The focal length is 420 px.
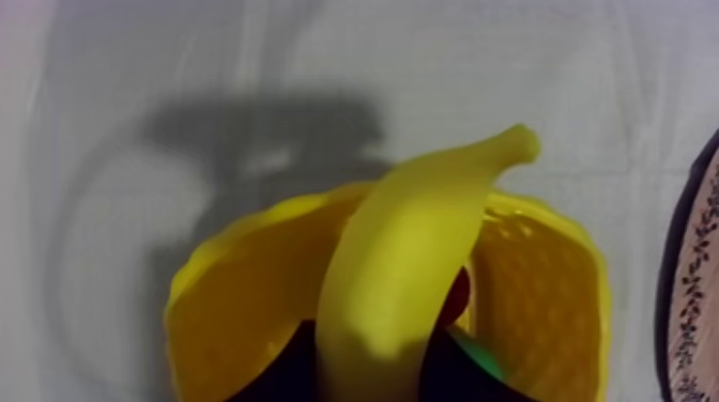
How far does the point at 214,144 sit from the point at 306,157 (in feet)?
0.23

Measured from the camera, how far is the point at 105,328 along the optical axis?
0.29 metres

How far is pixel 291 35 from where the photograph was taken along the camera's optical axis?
285 mm

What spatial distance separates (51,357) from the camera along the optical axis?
29.7 cm

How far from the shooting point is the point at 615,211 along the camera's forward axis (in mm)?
254

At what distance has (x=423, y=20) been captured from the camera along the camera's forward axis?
0.28m

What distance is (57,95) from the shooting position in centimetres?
29.8

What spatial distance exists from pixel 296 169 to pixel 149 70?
0.15m

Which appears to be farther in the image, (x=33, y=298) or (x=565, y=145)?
(x=33, y=298)

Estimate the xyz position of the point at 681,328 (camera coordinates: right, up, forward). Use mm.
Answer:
(247, -95, 236)

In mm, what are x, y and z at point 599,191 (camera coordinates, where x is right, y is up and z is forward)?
(169, 9, 256)

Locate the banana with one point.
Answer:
(396, 267)

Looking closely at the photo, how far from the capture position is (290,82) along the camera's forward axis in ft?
0.93

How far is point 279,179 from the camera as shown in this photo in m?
0.28

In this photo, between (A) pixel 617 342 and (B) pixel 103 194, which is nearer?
(A) pixel 617 342

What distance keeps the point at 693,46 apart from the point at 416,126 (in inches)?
10.11

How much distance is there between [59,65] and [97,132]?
95mm
